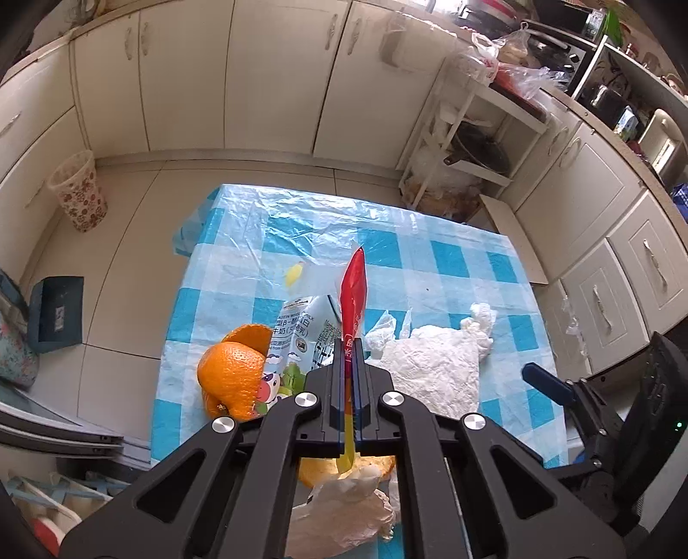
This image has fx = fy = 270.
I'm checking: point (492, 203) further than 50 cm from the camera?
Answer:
yep
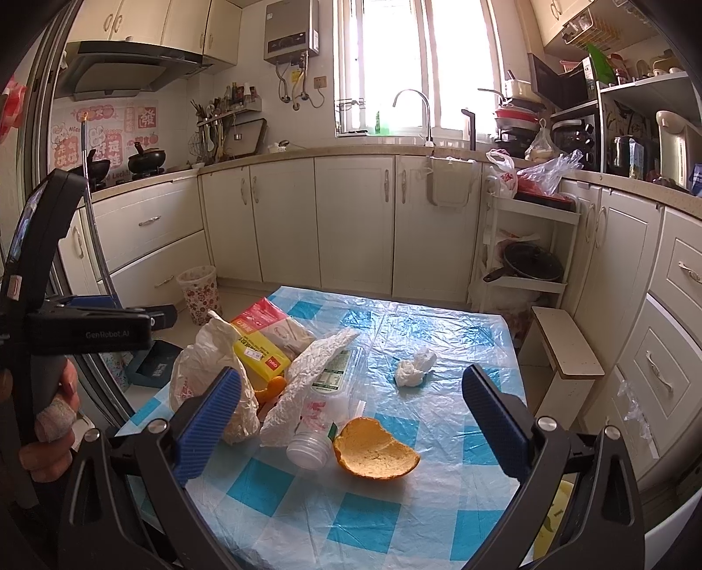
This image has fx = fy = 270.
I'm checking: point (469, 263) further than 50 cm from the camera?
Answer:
yep
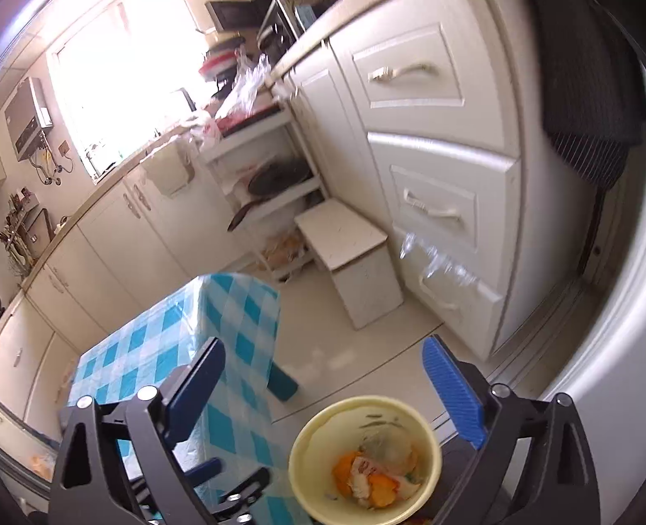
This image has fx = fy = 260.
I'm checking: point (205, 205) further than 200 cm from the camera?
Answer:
nope
